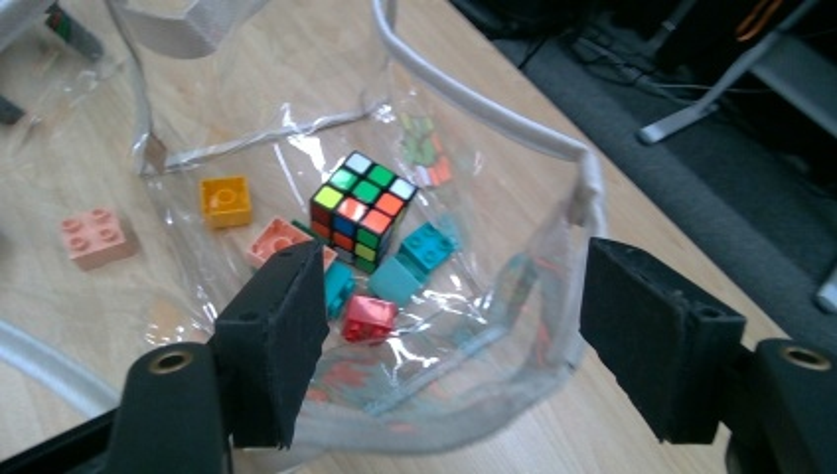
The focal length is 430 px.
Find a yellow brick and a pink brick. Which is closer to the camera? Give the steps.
Yellow brick: at (226, 200), depth ≈ 31.9 cm
Pink brick: at (95, 237), depth ≈ 27.7 cm
Depths: 27.7 < 31.9
Answer: pink brick
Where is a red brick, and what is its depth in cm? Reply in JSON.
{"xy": [368, 318], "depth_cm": 28.1}
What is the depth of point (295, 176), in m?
0.363
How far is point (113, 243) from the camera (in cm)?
27.8
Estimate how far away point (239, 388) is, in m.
0.066
